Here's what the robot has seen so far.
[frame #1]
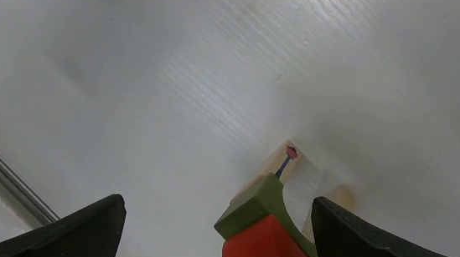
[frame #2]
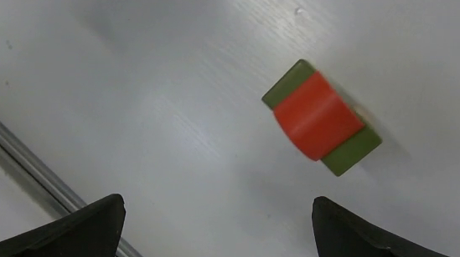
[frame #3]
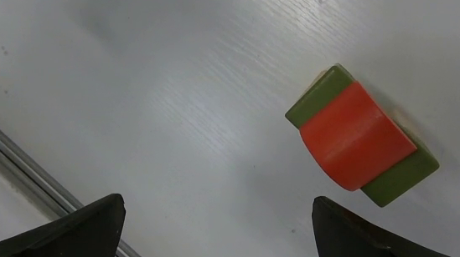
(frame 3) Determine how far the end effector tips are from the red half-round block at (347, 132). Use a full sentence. From the fingertips, the distance to the red half-round block at (347, 132) comes to 6.4 cm.
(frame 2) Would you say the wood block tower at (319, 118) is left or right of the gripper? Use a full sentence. With respect to the fingers, the wood block tower at (319, 118) is located on the right.
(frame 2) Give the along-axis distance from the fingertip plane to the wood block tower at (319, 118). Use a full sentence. The approach depth from the fingertips to the wood block tower at (319, 118) is about 3.4 cm.
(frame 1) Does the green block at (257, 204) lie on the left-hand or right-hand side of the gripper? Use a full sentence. Measured against the claw, the green block at (257, 204) lies right.
